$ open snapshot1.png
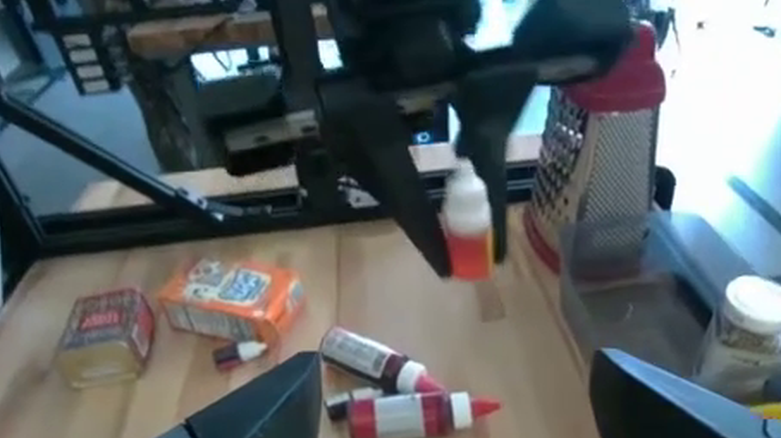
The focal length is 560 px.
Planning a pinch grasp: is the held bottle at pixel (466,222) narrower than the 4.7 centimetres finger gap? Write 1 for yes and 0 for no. 1
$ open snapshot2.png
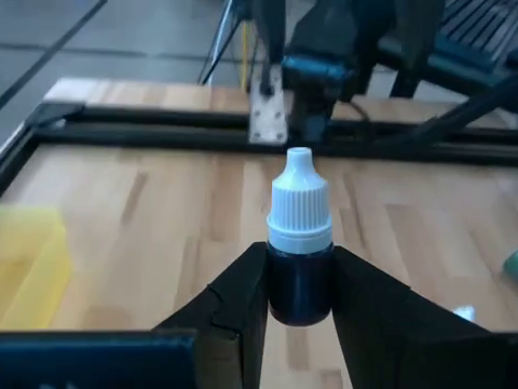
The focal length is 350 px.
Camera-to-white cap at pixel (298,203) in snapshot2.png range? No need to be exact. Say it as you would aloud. Eight centimetres
